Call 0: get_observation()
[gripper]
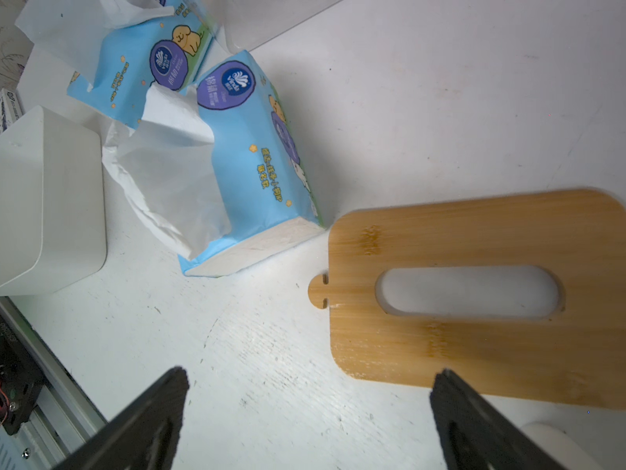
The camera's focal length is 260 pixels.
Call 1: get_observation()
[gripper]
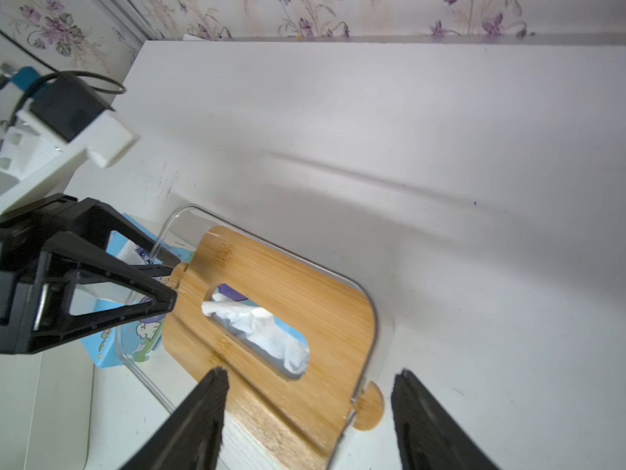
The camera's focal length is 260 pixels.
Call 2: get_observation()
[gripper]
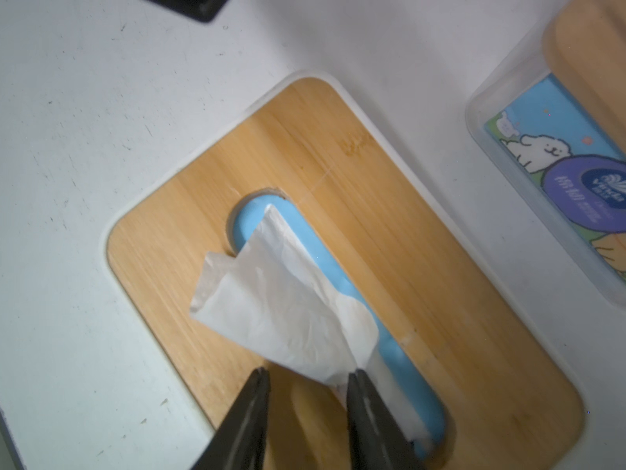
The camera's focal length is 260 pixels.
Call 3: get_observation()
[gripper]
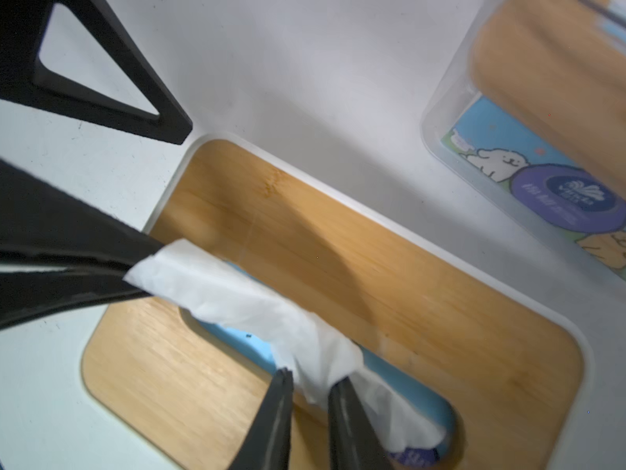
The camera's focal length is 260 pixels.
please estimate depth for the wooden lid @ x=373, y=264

approximately 10.4 cm

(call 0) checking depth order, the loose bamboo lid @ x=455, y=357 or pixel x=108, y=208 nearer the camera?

the loose bamboo lid @ x=455, y=357

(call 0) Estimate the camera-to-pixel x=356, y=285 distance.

approximately 19.5 cm

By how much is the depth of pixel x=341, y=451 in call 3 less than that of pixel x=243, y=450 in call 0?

14.6 cm

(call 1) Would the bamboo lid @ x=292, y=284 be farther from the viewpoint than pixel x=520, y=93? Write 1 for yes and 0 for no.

0

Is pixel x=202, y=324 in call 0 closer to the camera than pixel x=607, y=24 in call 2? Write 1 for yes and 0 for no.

0

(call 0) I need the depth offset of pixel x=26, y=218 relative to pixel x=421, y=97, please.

approximately 12.2 cm

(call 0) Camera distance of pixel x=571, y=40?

approximately 17.8 cm

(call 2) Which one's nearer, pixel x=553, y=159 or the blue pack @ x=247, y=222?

the blue pack @ x=247, y=222

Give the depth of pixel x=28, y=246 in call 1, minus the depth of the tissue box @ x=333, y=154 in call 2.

3.9 cm

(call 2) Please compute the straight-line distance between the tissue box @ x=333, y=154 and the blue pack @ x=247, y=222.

approximately 4.4 cm

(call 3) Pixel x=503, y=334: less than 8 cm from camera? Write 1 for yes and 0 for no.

0

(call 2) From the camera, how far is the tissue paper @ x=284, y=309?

approximately 9.0 cm

